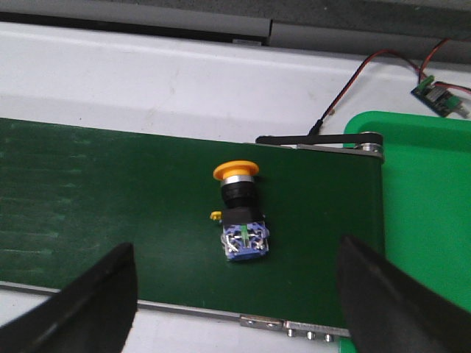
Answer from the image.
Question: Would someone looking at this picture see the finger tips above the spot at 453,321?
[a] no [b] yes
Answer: b

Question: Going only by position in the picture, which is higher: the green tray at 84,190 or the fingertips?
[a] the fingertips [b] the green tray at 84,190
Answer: b

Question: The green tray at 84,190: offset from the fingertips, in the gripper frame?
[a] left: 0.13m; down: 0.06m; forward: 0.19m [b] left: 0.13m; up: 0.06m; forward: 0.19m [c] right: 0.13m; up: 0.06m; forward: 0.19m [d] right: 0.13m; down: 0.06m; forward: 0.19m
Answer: a

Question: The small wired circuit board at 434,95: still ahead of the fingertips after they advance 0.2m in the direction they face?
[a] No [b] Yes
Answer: b

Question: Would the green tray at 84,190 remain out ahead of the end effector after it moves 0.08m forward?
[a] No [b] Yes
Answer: b

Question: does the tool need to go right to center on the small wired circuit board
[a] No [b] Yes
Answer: b

